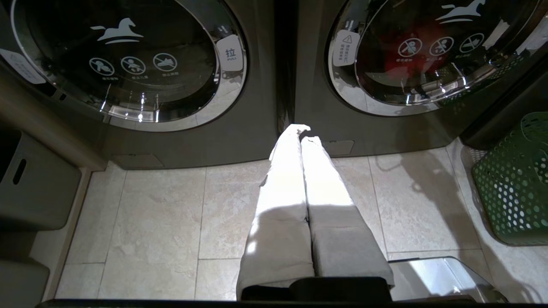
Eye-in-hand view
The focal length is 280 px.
Input: If the robot picked up the printed label, would it need to carry it left or right to reach the laundry basket at [510, 171]?
Output: Right.
Input: To land on the printed label, should the laundry basket at [510, 171] move up or down on screen?
Output: Up.
